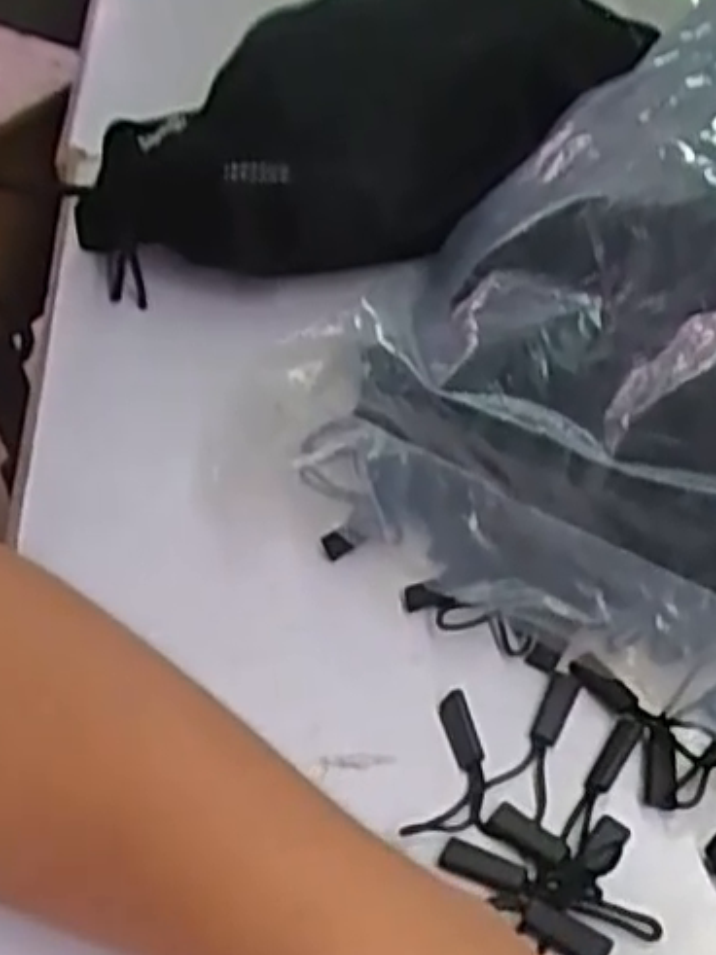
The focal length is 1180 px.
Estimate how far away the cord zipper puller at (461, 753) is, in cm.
33.9
